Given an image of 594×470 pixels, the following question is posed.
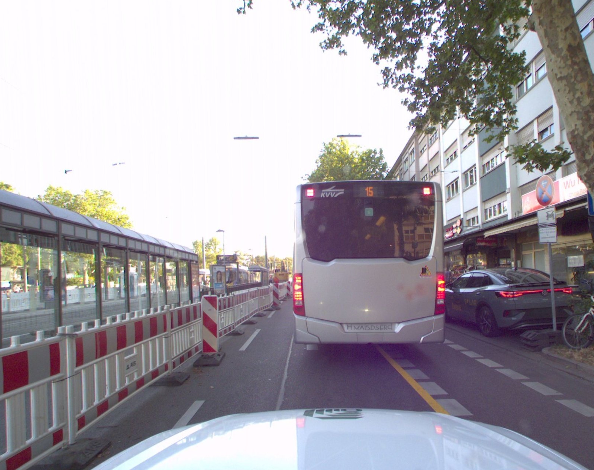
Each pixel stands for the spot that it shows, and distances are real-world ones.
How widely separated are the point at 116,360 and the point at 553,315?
291 inches

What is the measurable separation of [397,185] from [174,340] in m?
4.38

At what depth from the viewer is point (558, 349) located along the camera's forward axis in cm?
589

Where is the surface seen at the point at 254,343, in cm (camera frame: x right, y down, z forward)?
(-94, 244, 808)

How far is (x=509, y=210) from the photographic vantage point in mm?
18157

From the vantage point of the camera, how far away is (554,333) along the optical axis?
20.6ft

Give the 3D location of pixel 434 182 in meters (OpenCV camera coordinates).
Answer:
(2.28, -0.85, 5.83)

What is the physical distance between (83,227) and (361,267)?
6.07 metres

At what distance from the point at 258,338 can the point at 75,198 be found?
207 feet

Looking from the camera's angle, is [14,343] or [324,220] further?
[324,220]

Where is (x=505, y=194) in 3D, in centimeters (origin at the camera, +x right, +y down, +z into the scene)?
(1146, -221, 1899)

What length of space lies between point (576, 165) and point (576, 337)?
3.05 m

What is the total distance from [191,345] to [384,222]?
3971mm

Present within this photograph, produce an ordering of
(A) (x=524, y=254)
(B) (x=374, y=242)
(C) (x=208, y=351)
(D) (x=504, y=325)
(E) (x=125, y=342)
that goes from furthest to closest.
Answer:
(A) (x=524, y=254), (D) (x=504, y=325), (C) (x=208, y=351), (B) (x=374, y=242), (E) (x=125, y=342)

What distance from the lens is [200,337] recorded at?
257 inches

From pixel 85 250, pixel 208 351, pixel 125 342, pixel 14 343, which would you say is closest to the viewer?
pixel 14 343

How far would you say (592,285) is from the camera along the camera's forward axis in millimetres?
4966

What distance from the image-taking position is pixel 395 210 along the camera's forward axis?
19.0ft

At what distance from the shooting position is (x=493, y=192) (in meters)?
20.1

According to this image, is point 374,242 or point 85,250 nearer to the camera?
point 374,242

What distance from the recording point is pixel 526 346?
652 cm

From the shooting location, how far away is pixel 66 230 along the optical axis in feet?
24.6
